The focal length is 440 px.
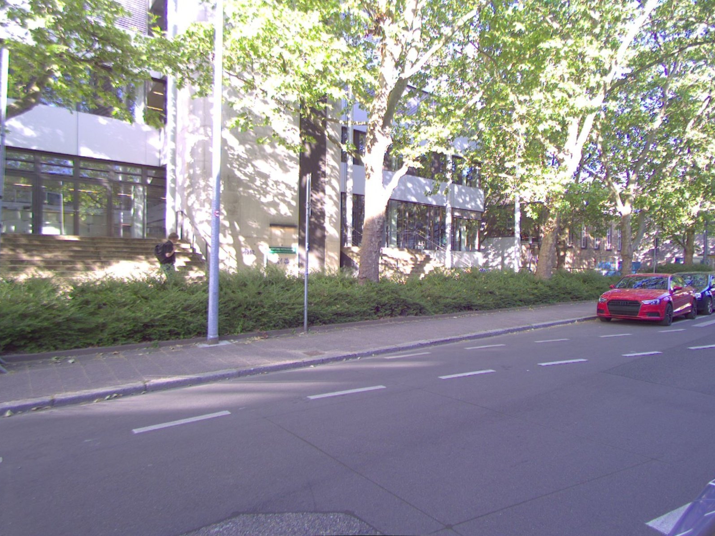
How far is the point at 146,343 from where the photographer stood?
297 inches

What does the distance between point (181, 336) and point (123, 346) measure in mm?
955

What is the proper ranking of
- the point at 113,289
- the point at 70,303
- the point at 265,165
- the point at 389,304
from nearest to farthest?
1. the point at 70,303
2. the point at 113,289
3. the point at 389,304
4. the point at 265,165

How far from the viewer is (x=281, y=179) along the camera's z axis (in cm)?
1806

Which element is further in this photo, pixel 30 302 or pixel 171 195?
pixel 171 195

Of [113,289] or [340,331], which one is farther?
[340,331]

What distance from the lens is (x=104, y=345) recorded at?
23.7 feet

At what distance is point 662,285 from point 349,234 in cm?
1293

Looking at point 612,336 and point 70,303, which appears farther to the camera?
point 612,336

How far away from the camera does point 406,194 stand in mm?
29194

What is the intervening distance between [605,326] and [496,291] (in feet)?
11.2

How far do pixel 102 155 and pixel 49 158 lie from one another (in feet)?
16.8

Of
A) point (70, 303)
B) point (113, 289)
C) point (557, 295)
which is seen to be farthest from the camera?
point (557, 295)

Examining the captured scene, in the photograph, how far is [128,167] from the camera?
21.0 m

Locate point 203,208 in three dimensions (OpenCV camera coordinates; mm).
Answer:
(-5738, -2142, 16619)

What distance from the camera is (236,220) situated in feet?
55.5

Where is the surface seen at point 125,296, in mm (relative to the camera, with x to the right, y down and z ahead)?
(-4146, 493, 8027)

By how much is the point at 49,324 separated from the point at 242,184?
10951mm

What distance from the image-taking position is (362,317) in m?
10.6

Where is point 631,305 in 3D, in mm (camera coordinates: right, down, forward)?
(7503, 990, 11992)

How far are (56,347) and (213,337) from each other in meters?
2.30

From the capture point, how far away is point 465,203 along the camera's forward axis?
3306 centimetres

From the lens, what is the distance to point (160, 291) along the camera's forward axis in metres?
8.73
